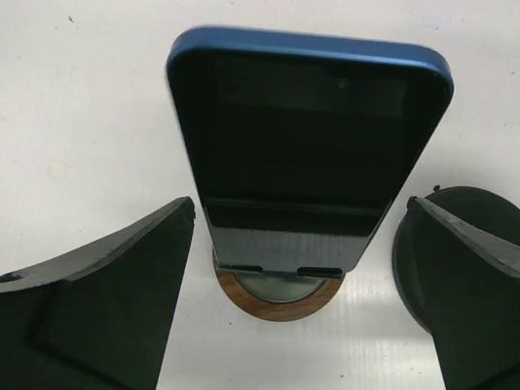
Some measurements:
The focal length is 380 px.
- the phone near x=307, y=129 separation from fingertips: 0.050 metres.
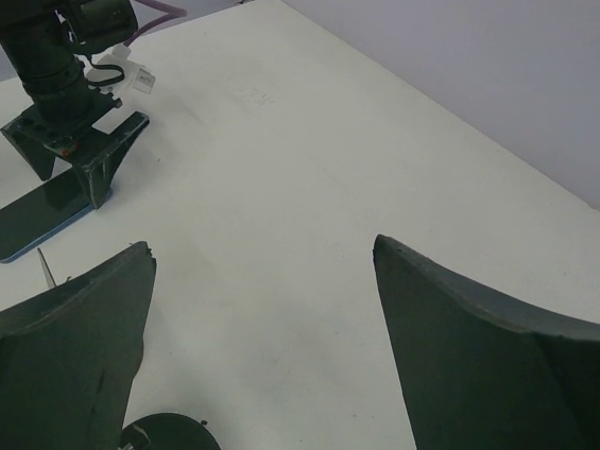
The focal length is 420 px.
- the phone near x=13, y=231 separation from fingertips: 0.430 metres.
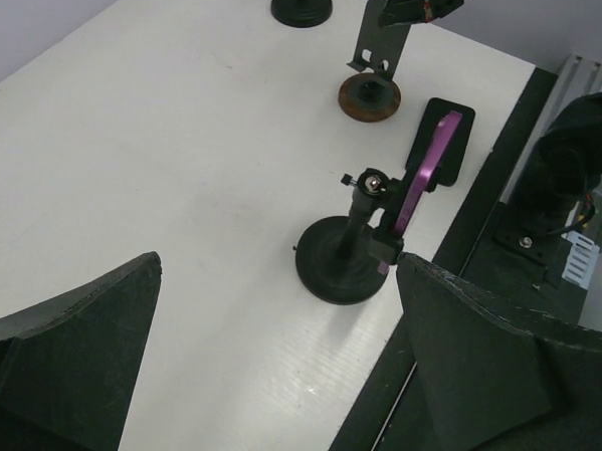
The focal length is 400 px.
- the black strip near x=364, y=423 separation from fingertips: 0.325 metres.
